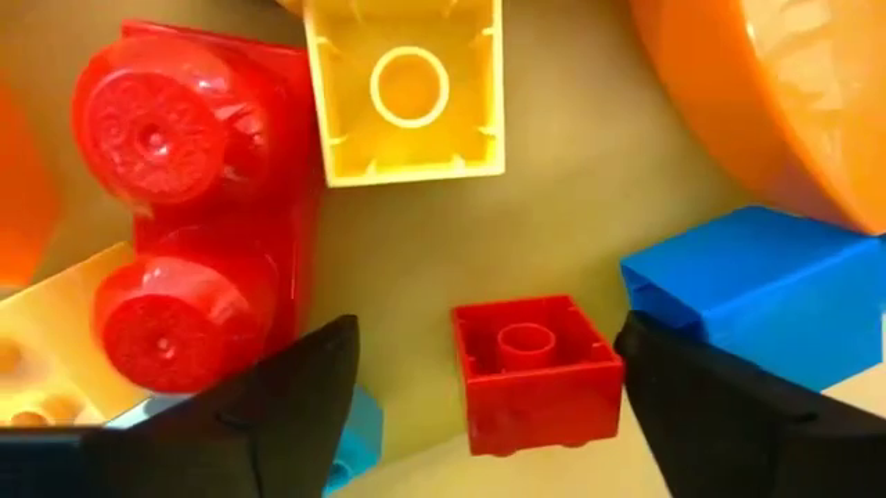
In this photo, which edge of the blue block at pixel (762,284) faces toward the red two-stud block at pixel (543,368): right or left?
left
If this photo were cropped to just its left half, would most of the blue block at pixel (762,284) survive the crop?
no
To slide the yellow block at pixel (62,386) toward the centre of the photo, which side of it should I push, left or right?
left
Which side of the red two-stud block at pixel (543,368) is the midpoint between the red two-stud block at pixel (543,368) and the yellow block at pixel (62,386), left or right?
left
